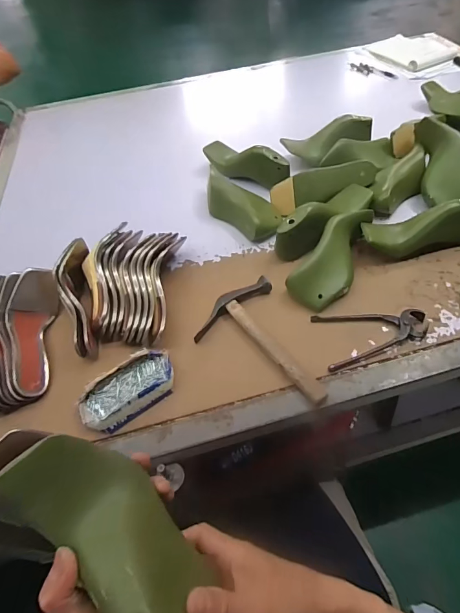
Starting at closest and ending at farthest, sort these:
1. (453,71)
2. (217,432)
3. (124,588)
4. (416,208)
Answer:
(124,588) → (217,432) → (416,208) → (453,71)

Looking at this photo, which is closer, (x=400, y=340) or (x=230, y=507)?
(x=400, y=340)

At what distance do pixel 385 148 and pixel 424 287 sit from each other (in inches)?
14.91

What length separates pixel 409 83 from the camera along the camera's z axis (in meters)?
1.067

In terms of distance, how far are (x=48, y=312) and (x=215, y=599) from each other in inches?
19.78

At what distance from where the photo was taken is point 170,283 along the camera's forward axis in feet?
2.162

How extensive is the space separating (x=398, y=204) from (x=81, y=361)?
0.641 m

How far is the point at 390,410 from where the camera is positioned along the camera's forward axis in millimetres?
834

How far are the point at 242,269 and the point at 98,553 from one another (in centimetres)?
48.0

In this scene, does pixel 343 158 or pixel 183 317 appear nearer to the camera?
pixel 183 317

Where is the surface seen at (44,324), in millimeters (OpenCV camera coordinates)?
(-301, 27, 615)

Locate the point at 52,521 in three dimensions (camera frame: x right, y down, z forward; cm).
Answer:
(-13.7, 16.6, 30.2)

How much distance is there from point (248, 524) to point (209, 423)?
1.134ft

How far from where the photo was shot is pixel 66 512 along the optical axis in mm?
301

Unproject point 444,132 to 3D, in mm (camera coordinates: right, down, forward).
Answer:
(419, -341, 674)

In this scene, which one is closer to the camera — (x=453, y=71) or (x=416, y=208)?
(x=416, y=208)

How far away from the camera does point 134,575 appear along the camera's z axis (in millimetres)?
271

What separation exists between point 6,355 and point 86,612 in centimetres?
38.9

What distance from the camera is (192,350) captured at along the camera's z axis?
572 millimetres

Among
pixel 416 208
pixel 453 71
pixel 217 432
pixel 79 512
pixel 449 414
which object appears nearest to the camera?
pixel 79 512

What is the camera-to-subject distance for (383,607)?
0.305 metres

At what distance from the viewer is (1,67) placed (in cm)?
108.3

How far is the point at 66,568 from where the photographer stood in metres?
0.280
